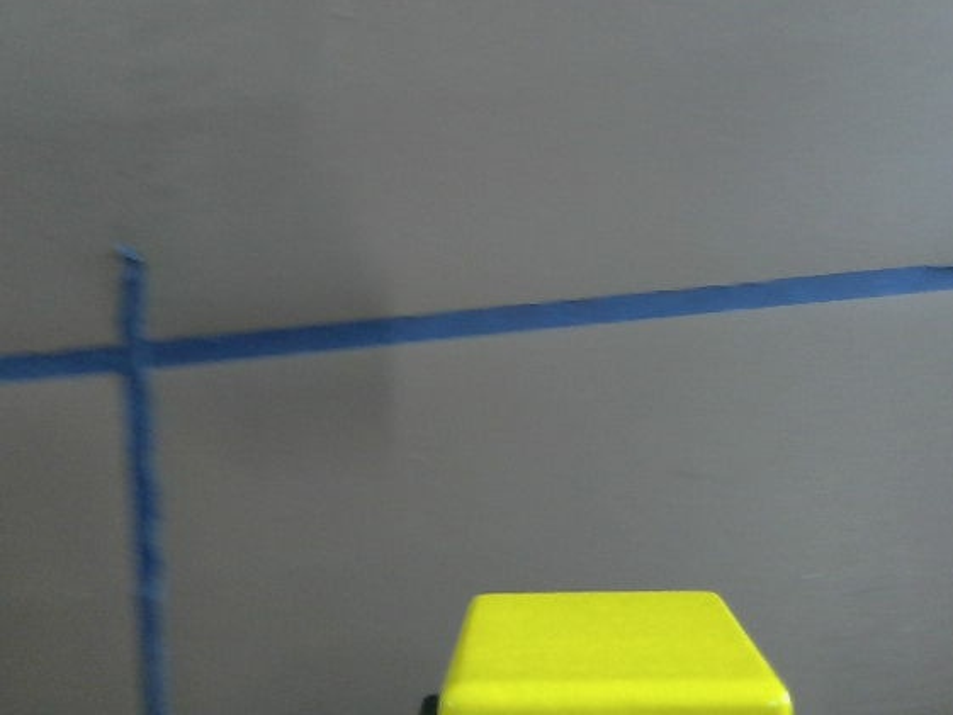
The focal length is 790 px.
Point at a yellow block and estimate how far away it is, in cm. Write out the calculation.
Position in the image: (648, 651)
Edges: (456, 653), (758, 653)
Size in the image = 758 - 456 = 302 px
True size: about 4.9 cm
Distance from the camera = focal length * true size / size in the image = 790 * 4.9 / 302 = 12.8 cm
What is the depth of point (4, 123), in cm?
26.1
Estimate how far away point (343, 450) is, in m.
0.274
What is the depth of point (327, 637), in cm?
27.6
